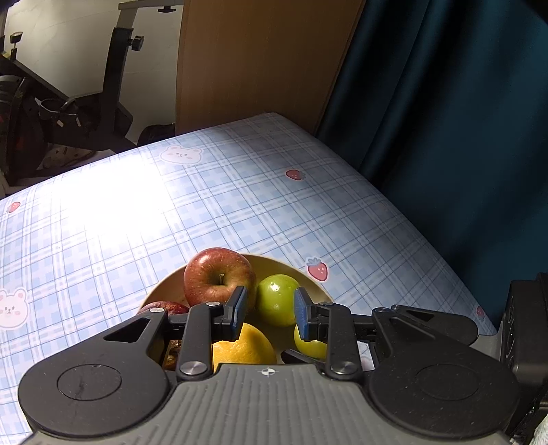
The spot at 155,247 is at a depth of 9.4 inches.
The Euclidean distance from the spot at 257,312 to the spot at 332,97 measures 17.1 inches.
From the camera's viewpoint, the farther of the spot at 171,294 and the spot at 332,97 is the spot at 332,97.
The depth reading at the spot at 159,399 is 1.7 inches.
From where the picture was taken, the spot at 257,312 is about 8.0 inches away.
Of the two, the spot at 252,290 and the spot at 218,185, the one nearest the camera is the spot at 252,290.
